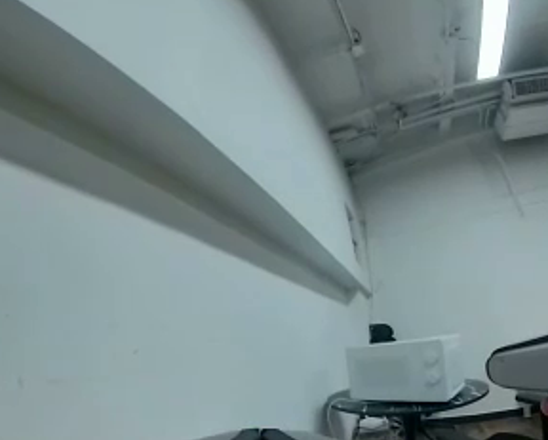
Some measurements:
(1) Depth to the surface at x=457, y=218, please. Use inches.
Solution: 120 in
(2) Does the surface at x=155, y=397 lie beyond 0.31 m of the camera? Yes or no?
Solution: yes
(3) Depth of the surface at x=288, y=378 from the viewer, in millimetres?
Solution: 1042 mm
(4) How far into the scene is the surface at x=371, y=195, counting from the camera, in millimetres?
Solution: 3691 mm
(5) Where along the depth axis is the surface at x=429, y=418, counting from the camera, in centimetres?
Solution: 224 cm
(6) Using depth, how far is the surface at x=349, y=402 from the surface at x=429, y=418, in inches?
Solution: 79 in
